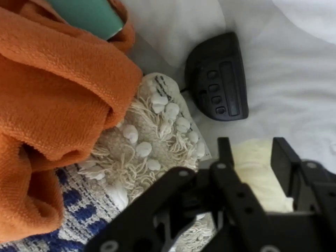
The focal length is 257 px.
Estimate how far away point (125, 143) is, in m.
0.226
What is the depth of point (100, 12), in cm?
21.3
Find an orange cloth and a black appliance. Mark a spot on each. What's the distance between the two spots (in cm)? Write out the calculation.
Orange cloth: at (34, 98), depth ≈ 17.7 cm
Black appliance: at (219, 77), depth ≈ 26.8 cm
Difference in the image plane ≈ 13.6 cm
Depth difference = 26.8 − 17.7 = 9.1 cm
Distance = √(difference in the image plane² + depth difference²) = √(13.6² + 9.1²) = 16.4 cm
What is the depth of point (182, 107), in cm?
23.7
